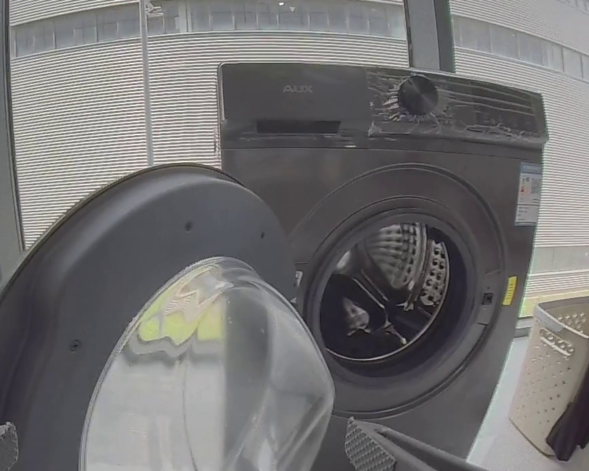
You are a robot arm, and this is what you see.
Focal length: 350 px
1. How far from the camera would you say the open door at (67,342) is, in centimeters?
17.4 centimeters, roughly.
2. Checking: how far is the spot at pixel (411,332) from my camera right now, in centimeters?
It's roughly 74.6 centimeters from the lens.
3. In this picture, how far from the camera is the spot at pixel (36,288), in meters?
About 0.162 meters.
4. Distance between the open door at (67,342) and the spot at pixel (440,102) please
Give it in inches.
The distance is about 22.8 inches.
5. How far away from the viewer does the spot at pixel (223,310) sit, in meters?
I'd estimate 0.291 meters.
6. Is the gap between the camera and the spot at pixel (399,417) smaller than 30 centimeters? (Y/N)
N.
